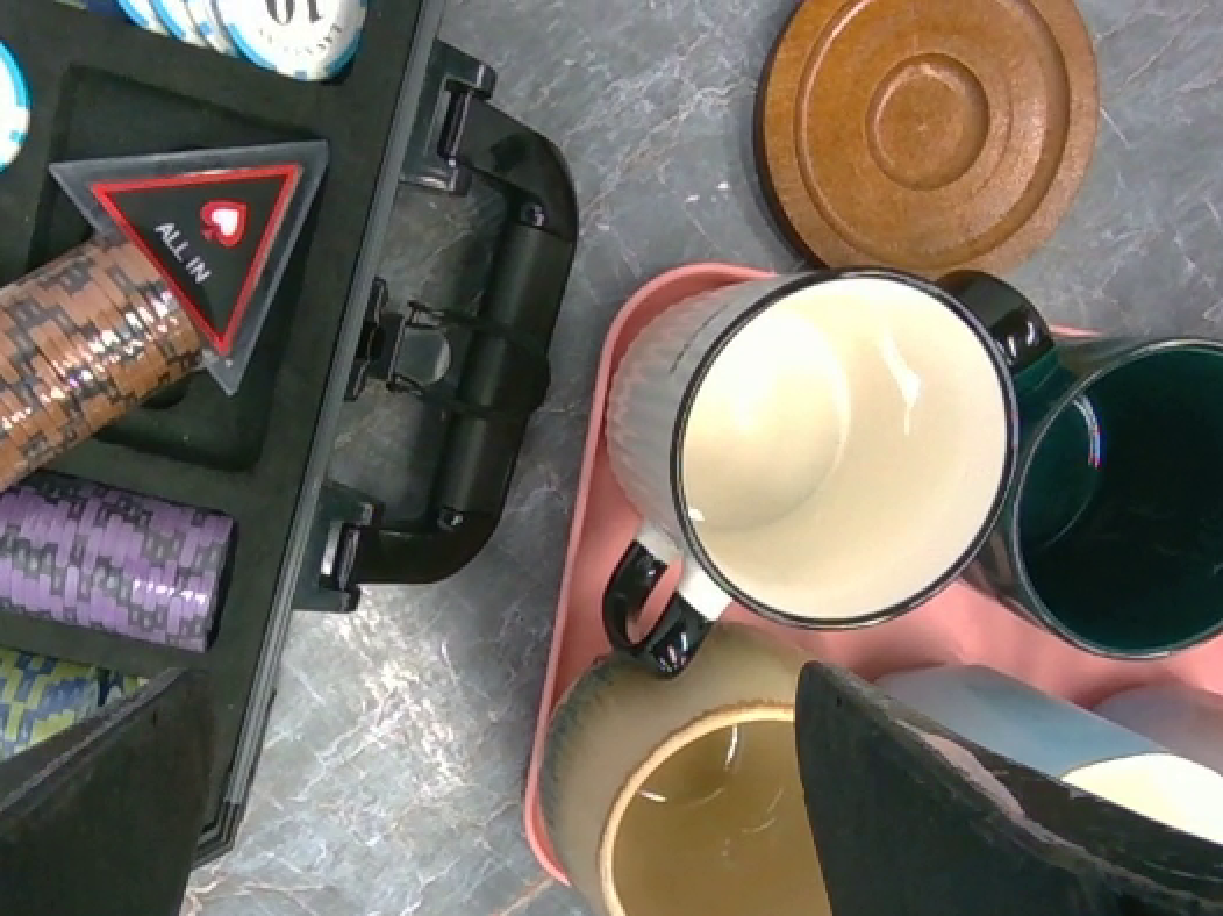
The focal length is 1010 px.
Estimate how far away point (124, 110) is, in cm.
25.5
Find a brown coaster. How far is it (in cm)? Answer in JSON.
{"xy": [926, 96], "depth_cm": 31.6}
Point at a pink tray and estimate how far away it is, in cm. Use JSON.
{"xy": [959, 631], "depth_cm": 36.3}
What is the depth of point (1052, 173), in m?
0.323
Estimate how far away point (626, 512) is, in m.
0.336
